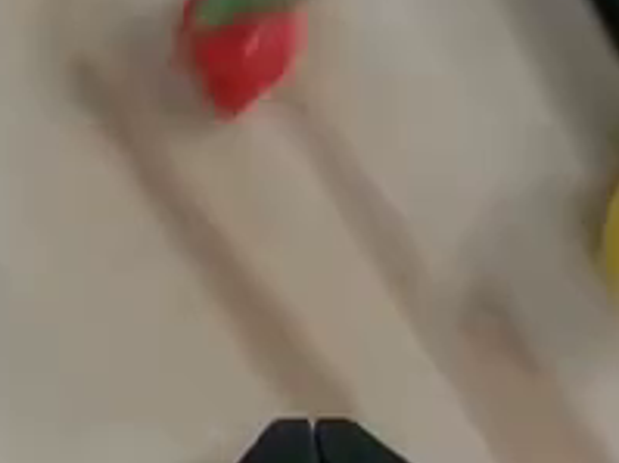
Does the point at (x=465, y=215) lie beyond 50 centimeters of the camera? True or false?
False.

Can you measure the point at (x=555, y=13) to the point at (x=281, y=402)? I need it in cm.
roughly 14.3 centimeters

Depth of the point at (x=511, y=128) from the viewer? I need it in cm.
It's roughly 31.3 centimeters from the lens.

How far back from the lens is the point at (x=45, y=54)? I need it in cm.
About 27.9 centimeters from the camera.

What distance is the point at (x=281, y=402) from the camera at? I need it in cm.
29.6 centimeters, roughly.

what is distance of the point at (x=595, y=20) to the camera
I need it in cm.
It's about 31.8 centimeters away.

